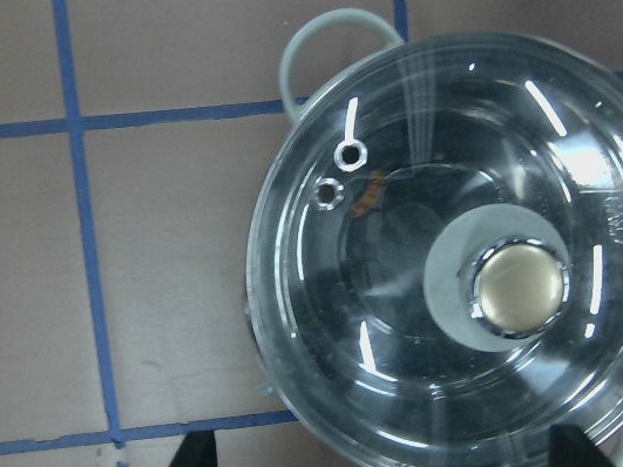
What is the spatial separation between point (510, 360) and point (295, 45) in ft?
0.765

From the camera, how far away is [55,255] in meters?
0.415

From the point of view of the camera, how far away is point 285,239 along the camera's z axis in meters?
0.292

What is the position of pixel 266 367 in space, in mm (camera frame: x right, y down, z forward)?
(-24, 72, 291)

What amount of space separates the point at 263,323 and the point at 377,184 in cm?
11.4

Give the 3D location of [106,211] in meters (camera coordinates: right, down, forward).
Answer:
(-0.153, -0.016, 0.413)

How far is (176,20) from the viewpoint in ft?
1.319

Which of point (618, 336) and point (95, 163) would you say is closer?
point (618, 336)

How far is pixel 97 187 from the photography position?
41.2cm

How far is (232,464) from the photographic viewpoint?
16.95 inches

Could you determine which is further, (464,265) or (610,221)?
(610,221)

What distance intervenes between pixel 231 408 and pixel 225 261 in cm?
11.7

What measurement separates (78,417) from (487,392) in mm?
308

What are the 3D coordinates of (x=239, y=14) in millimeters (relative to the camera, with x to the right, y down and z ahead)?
(-52, -160, 402)

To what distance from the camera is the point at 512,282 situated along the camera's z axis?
22.4 centimetres

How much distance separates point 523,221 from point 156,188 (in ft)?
0.890

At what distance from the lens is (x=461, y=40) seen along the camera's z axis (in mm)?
274

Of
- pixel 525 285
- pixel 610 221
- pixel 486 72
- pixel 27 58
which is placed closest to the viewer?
pixel 525 285

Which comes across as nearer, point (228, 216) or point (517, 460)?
point (517, 460)

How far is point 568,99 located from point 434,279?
134 millimetres

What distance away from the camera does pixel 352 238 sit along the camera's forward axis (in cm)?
34.3

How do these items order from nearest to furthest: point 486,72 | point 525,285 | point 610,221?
point 525,285, point 486,72, point 610,221

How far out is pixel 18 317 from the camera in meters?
0.419
